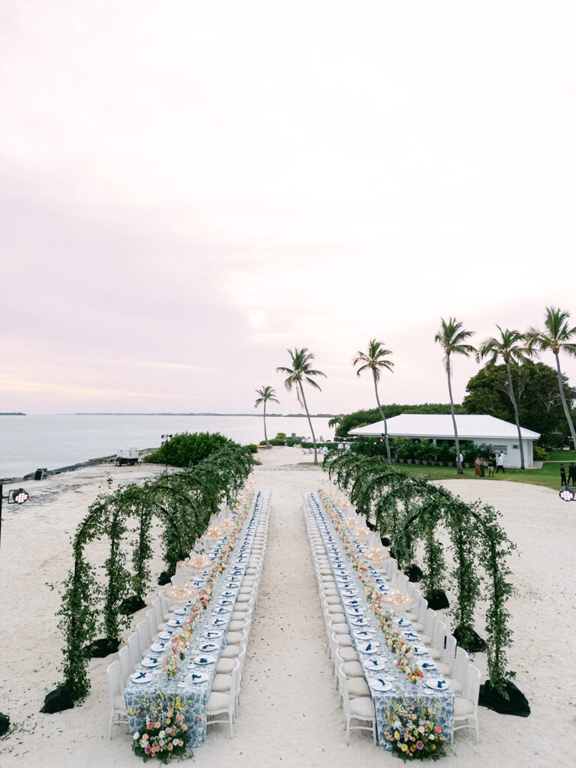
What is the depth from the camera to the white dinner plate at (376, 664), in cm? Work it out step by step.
Opposite edges: (363, 665), (386, 663)
Actual size across the view ≈ 39.0 cm
Apparent size = √((386 − 363)² + (665 − 663)²) = 23 px
Focal length ≈ 430 px
Distance from the camera = focal length × actual size / apparent size = 430 × 39.0 / 23 = 729.1 cm
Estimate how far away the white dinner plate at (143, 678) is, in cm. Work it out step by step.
Opposite edges: (130, 677), (153, 677)
Actual size across the view ≈ 35.1 cm
Apparent size = 153 − 130 = 23 px
Distance from the camera = focal length × actual size / apparent size = 430 × 35.1 / 23 = 656.2 cm
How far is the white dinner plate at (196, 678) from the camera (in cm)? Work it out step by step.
Opposite edges: (184, 682), (208, 675)
Actual size across the view ≈ 38.7 cm
Apparent size = √((208 − 184)² + (682 − 675)²) = 25 px
Distance from the camera = focal length × actual size / apparent size = 430 × 38.7 / 25 = 665.6 cm
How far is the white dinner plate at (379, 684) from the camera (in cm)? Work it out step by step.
Opposite edges: (368, 681), (392, 685)
Actual size across the view ≈ 37.8 cm
Apparent size = √((392 − 368)² + (685 − 681)²) = 24 px
Distance from the camera = focal length × actual size / apparent size = 430 × 37.8 / 24 = 677.2 cm
